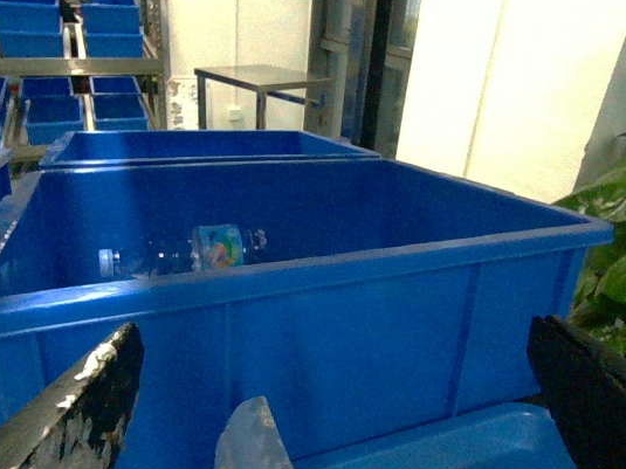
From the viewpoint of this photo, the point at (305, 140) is 97.9 cm away.
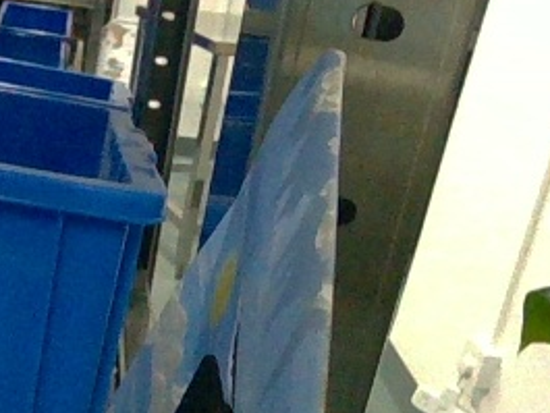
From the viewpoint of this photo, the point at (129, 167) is 42.4 cm away.
